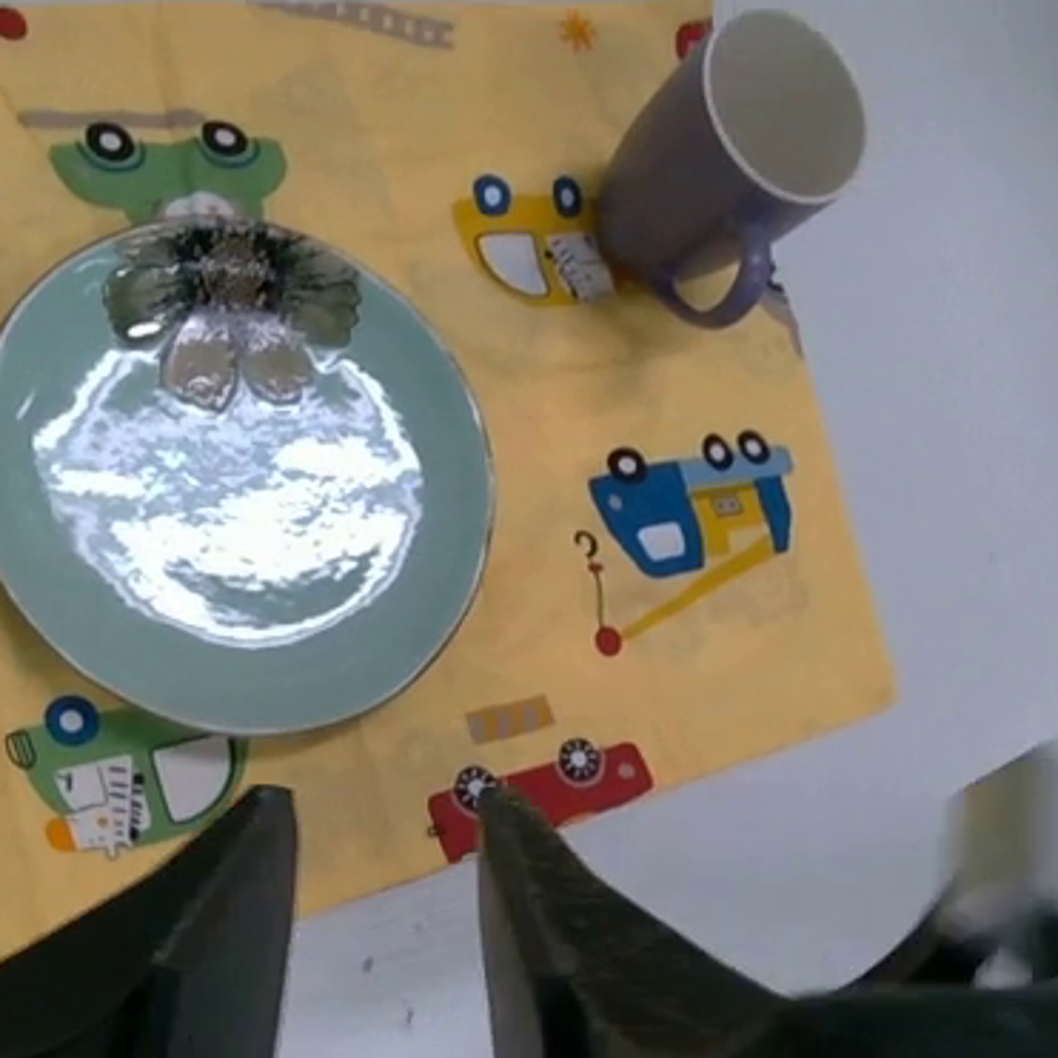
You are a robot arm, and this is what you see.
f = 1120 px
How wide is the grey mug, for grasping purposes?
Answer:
around 3.1 inches
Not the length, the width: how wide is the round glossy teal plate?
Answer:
around 7.7 inches
